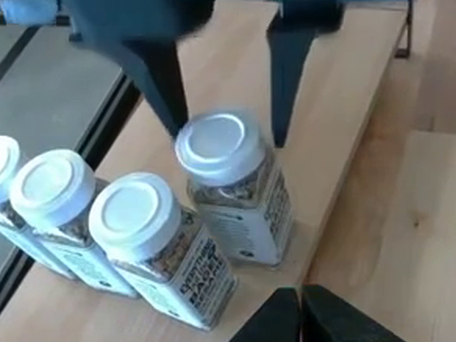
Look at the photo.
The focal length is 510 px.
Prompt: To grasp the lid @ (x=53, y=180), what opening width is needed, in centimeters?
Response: 4.3 cm

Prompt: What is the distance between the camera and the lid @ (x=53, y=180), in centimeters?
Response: 27.0 cm

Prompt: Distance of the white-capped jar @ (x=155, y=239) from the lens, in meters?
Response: 0.239 m

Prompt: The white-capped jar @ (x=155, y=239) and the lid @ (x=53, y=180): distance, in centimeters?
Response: 7.4 cm

